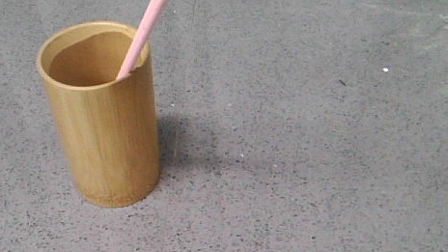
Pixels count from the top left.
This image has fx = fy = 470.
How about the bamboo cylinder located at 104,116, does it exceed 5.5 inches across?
nope
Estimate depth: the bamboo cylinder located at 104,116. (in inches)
12.8 inches
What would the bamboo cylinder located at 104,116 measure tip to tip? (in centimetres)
14.6 centimetres
